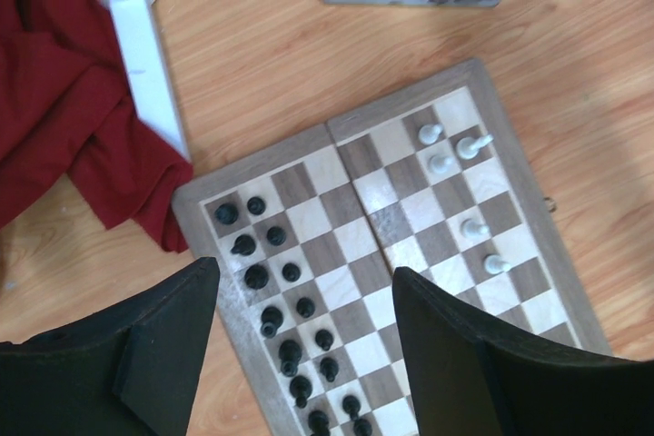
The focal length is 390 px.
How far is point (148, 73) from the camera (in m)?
0.324
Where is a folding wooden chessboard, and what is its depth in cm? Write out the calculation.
Position in the image: (370, 213)
Edges: (232, 340), (543, 204)
Span in the image = sqrt((543 - 232)**2 + (340 - 204)**2) = 339 px
Real span ~ 28.7 cm
Depth = focal length * real span / span in the image = 390 * 28.7 / 339 = 33.0 cm
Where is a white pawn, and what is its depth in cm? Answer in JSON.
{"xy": [468, 145], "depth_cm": 31.1}
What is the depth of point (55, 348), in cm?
6.3
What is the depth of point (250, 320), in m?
0.326
